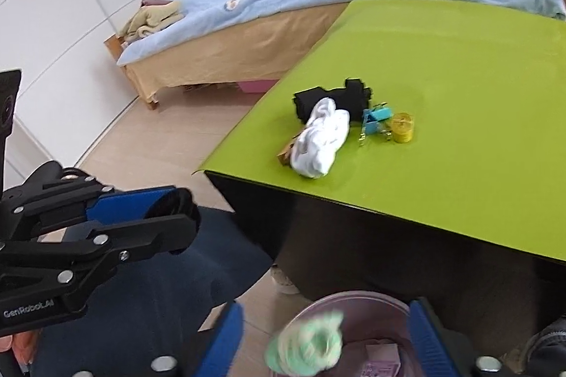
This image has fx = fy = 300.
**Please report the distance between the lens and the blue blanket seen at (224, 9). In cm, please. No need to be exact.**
75 cm.

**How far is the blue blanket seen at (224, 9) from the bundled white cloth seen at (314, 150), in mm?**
894 mm.

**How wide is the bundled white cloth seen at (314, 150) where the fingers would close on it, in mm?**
33 mm.

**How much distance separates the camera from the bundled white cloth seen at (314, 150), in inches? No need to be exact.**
9 in.

